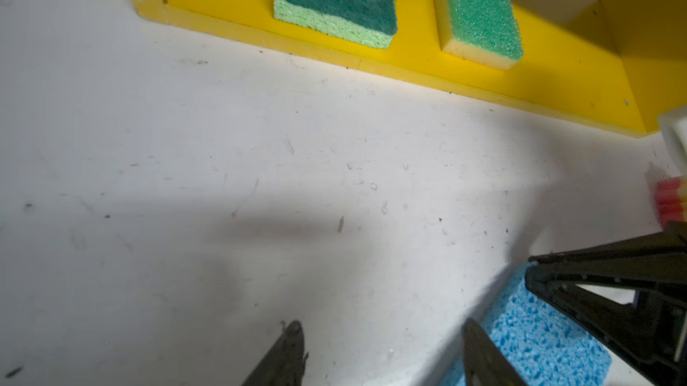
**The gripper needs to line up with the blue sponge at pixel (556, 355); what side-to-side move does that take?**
Right 10.9 centimetres.

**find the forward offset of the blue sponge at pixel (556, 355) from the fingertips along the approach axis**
4.1 centimetres.

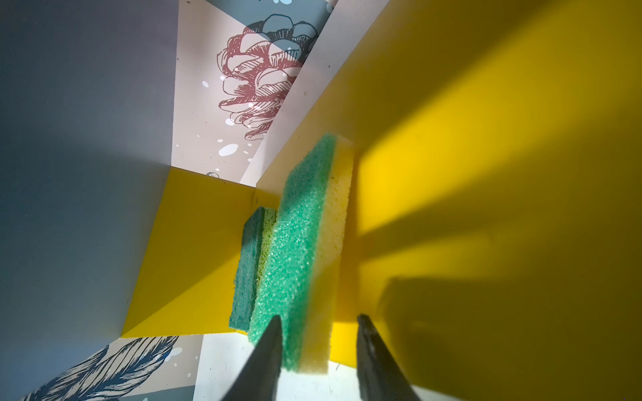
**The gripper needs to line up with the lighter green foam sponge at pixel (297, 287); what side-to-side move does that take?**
Left 1.1 centimetres.

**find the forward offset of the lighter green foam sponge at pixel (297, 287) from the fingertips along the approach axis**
1.9 centimetres.

